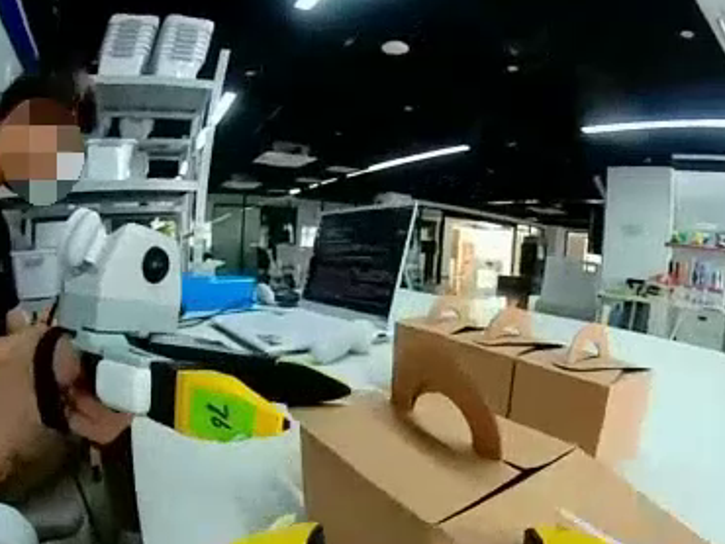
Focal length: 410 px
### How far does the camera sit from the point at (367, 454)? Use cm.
15.6 centimeters

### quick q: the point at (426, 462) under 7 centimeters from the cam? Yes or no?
no

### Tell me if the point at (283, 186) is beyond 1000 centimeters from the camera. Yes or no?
no

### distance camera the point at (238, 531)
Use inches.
8.2 inches

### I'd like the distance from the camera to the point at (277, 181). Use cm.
600.3 centimeters

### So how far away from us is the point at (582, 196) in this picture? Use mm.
5078 millimeters

